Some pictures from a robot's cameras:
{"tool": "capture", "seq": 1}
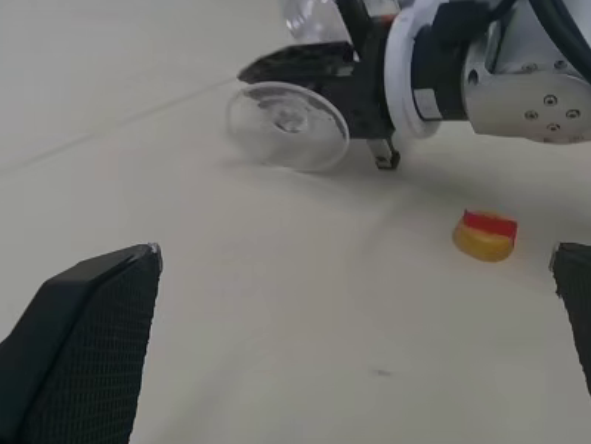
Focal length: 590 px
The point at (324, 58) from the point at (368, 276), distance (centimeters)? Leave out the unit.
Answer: 11.8
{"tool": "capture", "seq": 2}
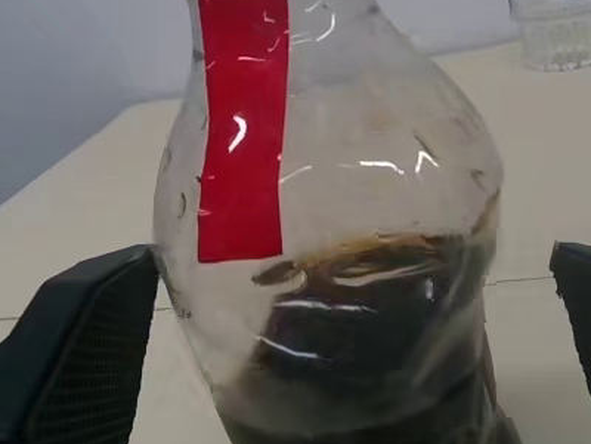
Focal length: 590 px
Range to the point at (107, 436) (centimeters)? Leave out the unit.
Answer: 7.7
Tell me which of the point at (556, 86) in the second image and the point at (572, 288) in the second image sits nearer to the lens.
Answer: point at (572, 288) in the second image
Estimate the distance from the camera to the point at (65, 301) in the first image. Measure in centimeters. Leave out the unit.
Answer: 7.3
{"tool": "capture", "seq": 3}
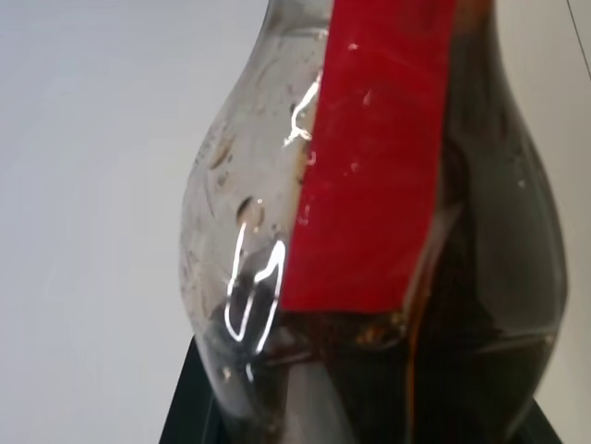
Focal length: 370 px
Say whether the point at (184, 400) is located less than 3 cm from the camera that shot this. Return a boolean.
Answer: false
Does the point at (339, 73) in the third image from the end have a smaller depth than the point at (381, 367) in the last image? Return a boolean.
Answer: false
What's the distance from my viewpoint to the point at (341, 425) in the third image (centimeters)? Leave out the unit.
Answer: 5.8
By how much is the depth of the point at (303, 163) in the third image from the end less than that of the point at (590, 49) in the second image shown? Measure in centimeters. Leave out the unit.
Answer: 6.0
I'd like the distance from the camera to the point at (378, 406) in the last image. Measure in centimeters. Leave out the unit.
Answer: 5.9
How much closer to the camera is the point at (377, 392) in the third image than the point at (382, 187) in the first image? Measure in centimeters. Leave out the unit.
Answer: 28.8
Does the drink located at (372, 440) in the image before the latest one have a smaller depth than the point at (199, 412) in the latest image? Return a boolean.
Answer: false
